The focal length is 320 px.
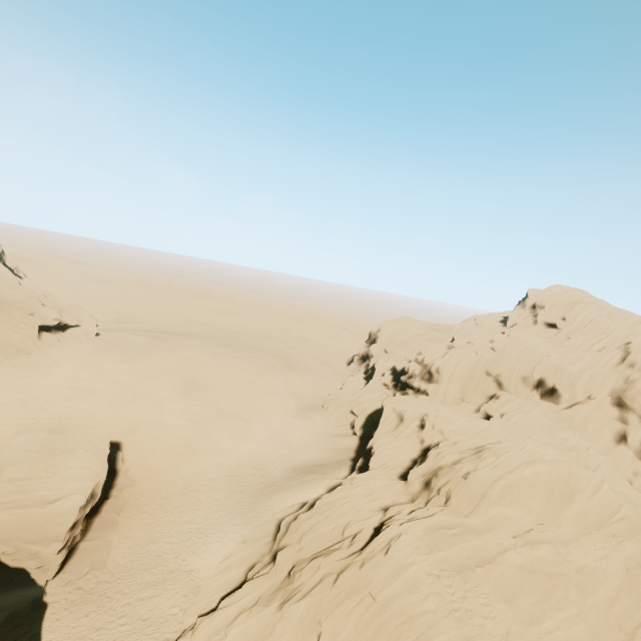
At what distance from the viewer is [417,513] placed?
19.0 metres

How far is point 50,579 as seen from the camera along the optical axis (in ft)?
65.7

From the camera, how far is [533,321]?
4509 cm

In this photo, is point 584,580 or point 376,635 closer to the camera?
point 376,635

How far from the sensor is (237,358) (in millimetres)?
56375

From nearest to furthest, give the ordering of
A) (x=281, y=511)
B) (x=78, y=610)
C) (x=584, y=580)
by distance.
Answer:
(x=584, y=580) → (x=78, y=610) → (x=281, y=511)

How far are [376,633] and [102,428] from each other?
24.5 metres

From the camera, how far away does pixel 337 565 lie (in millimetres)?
17328

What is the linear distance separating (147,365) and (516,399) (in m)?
44.1

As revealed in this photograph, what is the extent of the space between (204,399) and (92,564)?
65.3 ft

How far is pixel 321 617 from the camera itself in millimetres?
15438

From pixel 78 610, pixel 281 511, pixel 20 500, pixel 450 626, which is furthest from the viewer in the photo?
pixel 281 511

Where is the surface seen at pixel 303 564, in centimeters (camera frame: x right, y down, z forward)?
(-96, 1412, 1856)

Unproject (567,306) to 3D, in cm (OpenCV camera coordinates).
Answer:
(3312, -181, 4300)

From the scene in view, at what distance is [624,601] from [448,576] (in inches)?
391

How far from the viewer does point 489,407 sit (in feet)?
112

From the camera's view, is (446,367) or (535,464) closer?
(535,464)

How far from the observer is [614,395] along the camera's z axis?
103 feet

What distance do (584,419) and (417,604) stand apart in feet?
88.6

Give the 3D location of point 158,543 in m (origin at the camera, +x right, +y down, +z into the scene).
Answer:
(-12.01, 16.55, 23.80)

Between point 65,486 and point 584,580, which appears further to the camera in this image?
point 65,486

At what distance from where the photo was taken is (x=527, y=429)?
28.7 metres

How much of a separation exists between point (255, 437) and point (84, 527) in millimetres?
18150
